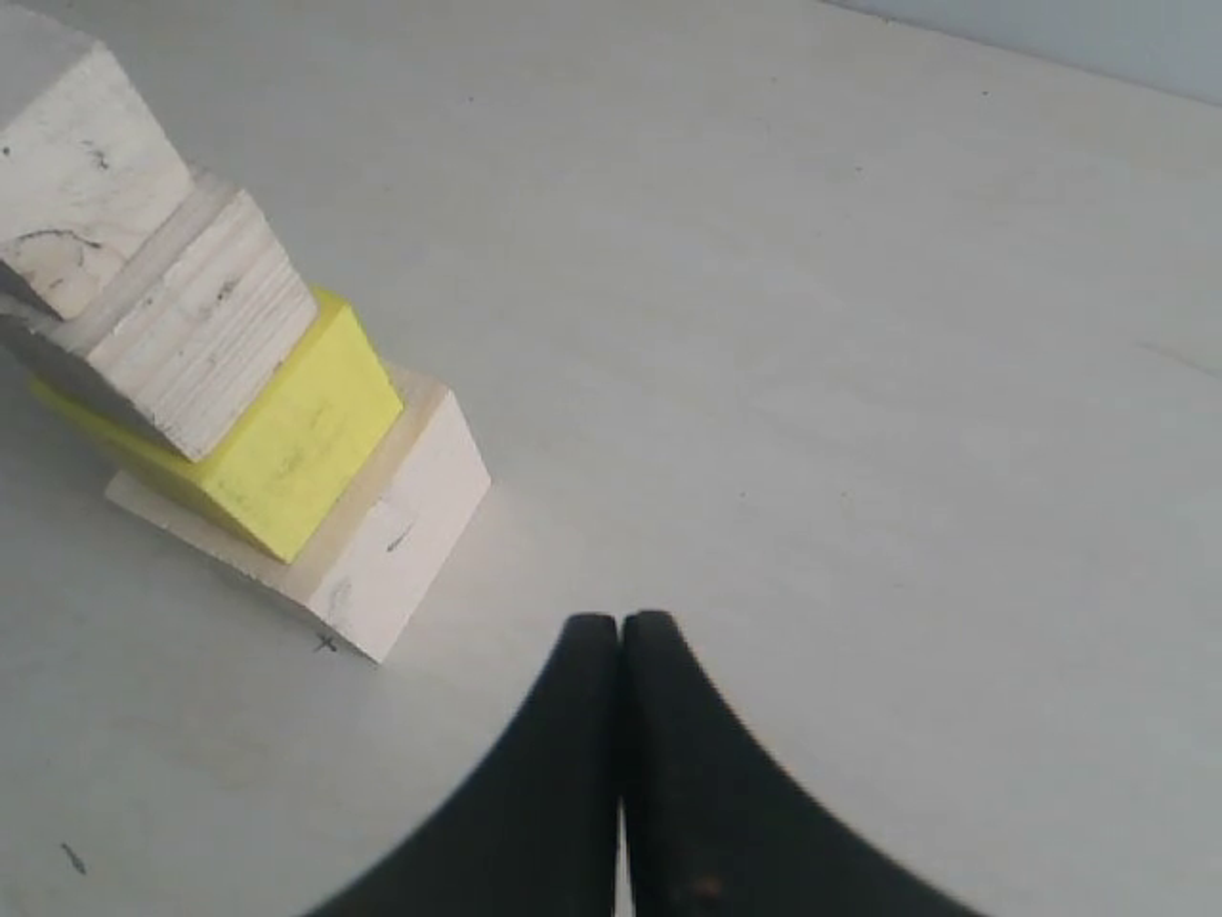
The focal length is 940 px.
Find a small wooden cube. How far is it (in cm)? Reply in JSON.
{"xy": [96, 176], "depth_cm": 17.9}
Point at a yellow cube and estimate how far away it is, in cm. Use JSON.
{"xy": [273, 478], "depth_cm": 25.1}
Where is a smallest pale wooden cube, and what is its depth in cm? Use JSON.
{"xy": [367, 568], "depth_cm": 30.0}
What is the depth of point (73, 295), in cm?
18.6
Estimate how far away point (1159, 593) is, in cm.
33.3
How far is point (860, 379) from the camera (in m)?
0.380
